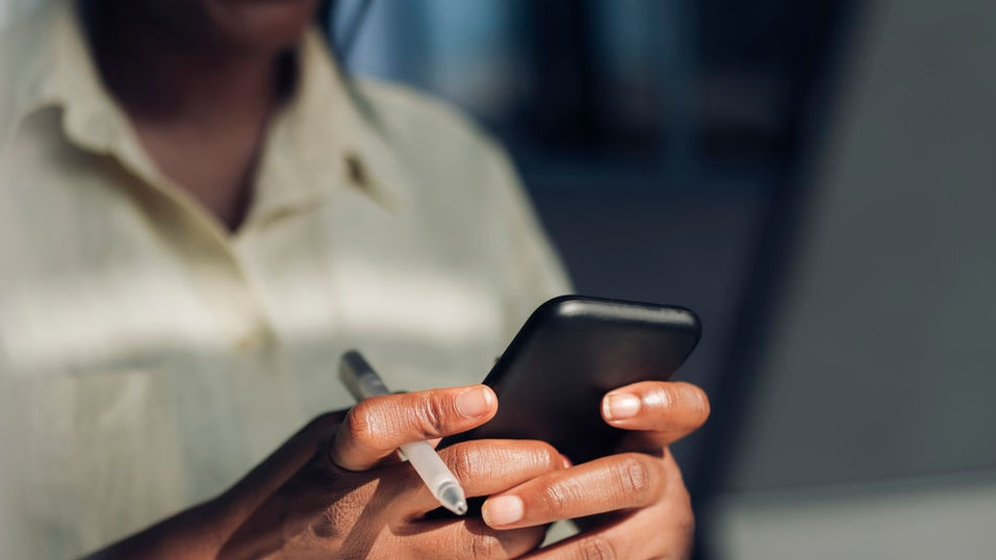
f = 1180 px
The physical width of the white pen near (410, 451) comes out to 0.011m.
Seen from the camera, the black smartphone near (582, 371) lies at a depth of 0.435m.
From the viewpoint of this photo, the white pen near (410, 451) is 0.429m away.
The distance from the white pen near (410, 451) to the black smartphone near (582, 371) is 0.070m.
